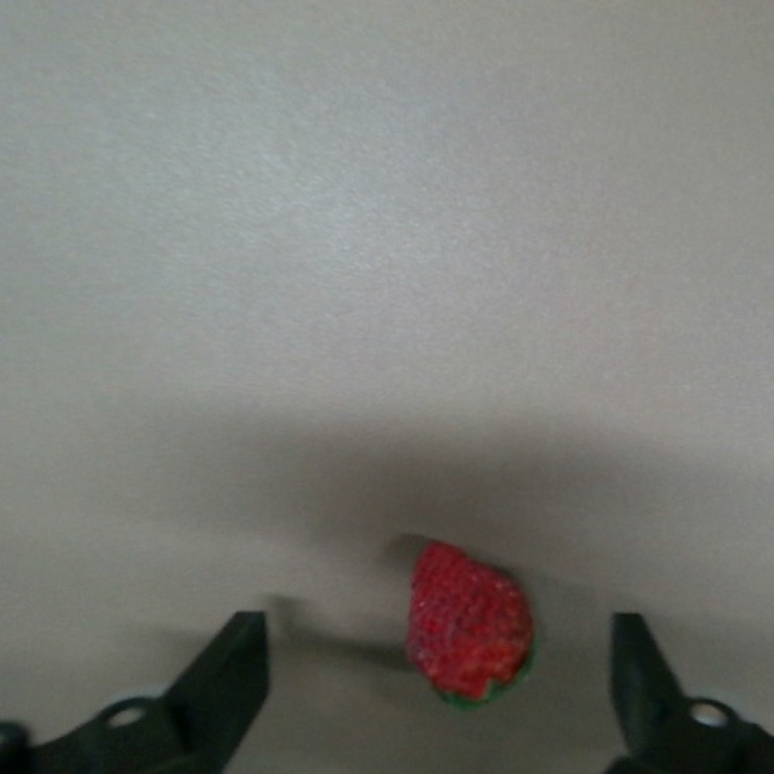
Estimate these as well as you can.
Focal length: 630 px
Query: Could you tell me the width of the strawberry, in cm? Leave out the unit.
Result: 2.9
